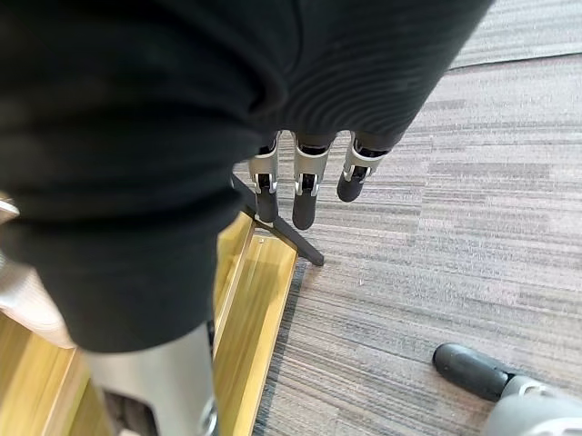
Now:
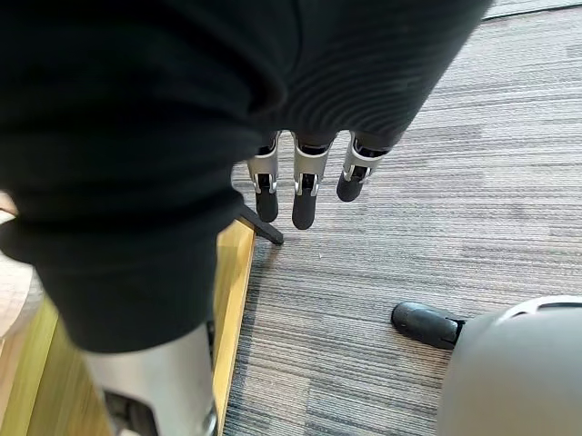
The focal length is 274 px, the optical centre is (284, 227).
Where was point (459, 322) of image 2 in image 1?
[509, 375]
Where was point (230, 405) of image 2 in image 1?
[257, 421]
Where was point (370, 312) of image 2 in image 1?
[409, 350]
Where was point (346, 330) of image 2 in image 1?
[382, 364]
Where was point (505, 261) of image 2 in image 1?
[567, 314]
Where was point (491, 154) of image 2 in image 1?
[559, 197]
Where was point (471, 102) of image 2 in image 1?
[540, 139]
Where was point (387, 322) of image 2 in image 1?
[428, 363]
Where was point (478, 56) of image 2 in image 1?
[552, 92]
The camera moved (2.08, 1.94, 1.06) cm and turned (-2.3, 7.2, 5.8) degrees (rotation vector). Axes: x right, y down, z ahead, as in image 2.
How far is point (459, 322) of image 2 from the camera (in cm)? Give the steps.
Same point in image 1: (509, 375)
Lens distortion: small
Without the rotation = (509, 375) rotated by (2.3, -7.2, -5.8) degrees = (465, 330)
Disparity in y = 330 - 322 = 8 px, too small to triangulate
Depth: about 46.7 cm
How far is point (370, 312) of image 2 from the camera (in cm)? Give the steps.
Same point in image 1: (409, 350)
Lens distortion: small
Without the rotation = (409, 350) rotated by (2.3, -7.2, -5.8) degrees = (378, 321)
Disparity in y = 321 - 312 = 9 px, too small to triangulate
Depth: about 53.3 cm
